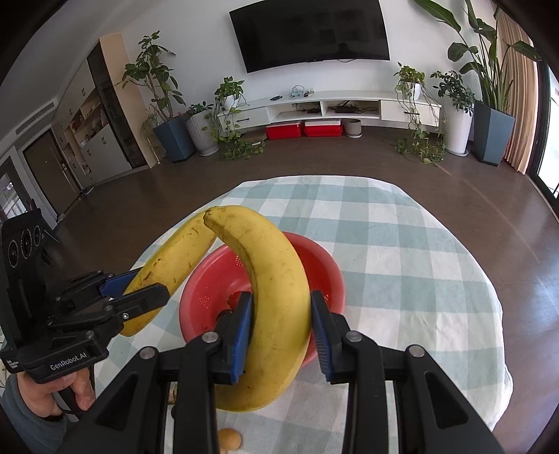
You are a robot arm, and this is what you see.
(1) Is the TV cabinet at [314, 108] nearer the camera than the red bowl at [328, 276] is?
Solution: no
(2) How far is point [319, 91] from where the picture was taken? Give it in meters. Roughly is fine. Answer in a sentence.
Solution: That's 1.6 m.
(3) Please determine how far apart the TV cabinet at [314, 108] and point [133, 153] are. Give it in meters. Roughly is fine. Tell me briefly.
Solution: Just about 2.6 m.
